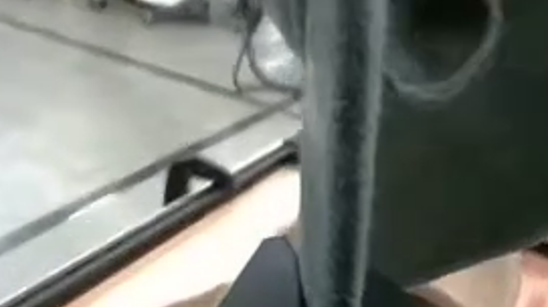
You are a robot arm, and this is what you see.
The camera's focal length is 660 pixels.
### which of the spot at <130, 27> and the spot at <3, 77> does the camera see from farther away
The spot at <130, 27>.

### What's the 3D distance the spot at <201, 69> to the spot at <27, 85>? No need to be exact.
Approximately 3ft.

### Determine whether the spot at <13, 198> is positioned at a distance of less than 20ft from the camera. (yes/no)
Yes.

### i need the depth for the spot at <5, 71>
No need to be exact.
Approximately 11ft.

